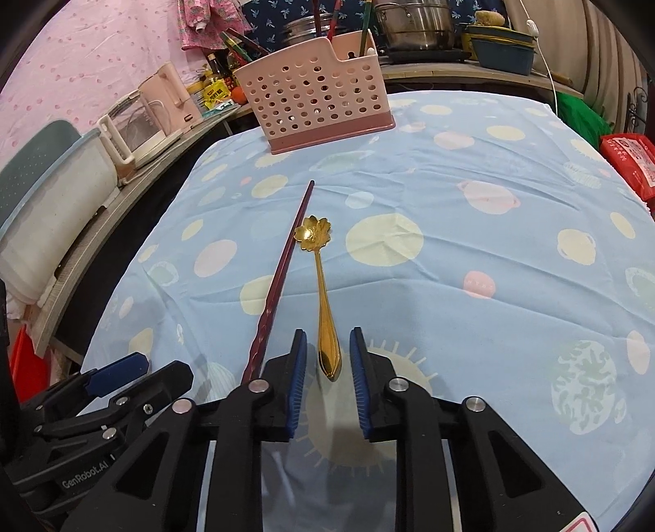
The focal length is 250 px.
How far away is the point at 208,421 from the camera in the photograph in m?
0.07

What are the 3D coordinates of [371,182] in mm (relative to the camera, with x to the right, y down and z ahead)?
(38, -83, 214)

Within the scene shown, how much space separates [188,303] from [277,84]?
0.28 m

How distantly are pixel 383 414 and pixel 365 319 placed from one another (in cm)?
7.0

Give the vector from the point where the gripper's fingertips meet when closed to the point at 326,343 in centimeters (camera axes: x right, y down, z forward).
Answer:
(-0.3, -0.1, 0.1)

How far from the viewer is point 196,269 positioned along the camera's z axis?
0.706 ft

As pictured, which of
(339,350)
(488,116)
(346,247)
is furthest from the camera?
(488,116)

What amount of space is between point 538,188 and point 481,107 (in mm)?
243

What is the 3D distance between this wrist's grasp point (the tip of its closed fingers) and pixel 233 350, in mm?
66

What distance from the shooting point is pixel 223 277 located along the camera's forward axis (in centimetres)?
19.5

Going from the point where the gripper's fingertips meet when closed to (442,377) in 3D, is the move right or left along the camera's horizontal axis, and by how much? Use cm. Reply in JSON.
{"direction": "right", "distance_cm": 5.2}

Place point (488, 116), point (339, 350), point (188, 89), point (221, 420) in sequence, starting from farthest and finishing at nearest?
point (188, 89), point (488, 116), point (339, 350), point (221, 420)

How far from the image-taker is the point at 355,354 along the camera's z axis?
0.329 feet

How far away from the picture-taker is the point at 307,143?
0.32 meters

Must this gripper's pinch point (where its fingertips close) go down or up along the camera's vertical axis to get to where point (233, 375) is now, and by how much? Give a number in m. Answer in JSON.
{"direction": "down", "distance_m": 0.023}

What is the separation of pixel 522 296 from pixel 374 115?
0.28 metres

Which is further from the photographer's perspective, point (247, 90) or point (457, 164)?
point (247, 90)

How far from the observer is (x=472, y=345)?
4.22 inches

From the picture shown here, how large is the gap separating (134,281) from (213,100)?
846 mm

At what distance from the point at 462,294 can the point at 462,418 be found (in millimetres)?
80

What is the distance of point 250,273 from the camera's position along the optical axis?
0.19 meters

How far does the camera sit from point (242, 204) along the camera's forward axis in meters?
0.26

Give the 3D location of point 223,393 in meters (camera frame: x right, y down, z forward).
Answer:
(-0.063, 0.070, 0.130)

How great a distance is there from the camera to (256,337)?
14.6cm

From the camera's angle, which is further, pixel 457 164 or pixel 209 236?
pixel 209 236

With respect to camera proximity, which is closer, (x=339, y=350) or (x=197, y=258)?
(x=339, y=350)

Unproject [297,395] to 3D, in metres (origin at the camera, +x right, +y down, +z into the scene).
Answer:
(-0.011, 0.042, 0.082)
